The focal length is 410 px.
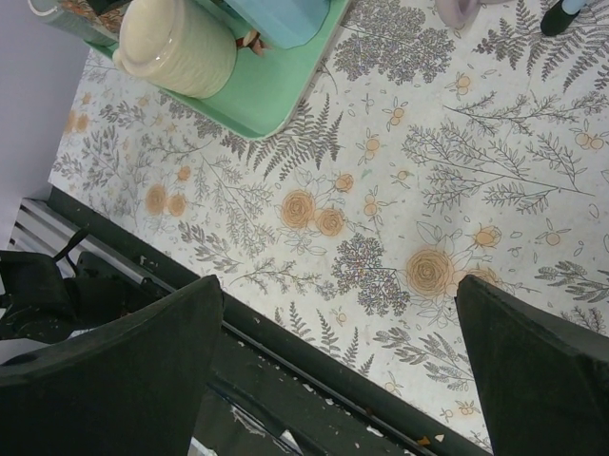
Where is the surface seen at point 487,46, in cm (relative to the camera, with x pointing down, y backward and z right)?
(-15.2, -33.1, 15.3)

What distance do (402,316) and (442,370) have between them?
0.05m

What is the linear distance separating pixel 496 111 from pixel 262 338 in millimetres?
307

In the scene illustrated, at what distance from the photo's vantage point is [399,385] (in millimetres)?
340

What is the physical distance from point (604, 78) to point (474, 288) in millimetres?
263

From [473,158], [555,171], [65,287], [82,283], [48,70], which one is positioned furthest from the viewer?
[48,70]

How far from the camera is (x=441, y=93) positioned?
1.144 ft

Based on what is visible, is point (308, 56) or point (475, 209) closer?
point (475, 209)

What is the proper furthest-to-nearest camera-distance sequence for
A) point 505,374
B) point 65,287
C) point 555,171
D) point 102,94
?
point 102,94 > point 65,287 > point 555,171 > point 505,374

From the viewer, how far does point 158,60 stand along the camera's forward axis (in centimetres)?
42.0

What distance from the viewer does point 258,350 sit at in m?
0.43

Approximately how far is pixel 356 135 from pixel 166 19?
220 millimetres

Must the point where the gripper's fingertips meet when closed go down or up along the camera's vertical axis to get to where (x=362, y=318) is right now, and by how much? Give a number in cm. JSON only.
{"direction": "down", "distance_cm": 6.1}

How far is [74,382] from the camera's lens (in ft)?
0.23

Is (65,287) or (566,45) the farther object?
(65,287)

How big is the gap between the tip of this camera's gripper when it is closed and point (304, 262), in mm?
256

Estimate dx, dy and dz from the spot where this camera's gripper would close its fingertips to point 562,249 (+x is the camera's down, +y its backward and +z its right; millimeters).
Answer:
(-4, -136, 177)

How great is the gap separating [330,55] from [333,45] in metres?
0.01

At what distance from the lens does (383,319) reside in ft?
1.16

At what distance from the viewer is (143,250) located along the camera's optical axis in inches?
21.43

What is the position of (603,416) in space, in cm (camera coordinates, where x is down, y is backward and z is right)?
(3.0, -6.1, 4.8)

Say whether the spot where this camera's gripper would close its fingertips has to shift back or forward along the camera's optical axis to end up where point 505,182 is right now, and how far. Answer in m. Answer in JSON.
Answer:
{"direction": "forward", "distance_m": 0.163}

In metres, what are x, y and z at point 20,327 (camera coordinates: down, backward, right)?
(0.098, -0.424, -0.276)

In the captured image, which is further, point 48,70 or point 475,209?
point 48,70

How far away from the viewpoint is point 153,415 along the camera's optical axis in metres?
0.10

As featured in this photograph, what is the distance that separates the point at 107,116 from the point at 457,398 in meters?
0.58

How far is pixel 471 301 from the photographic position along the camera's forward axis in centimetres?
12.7
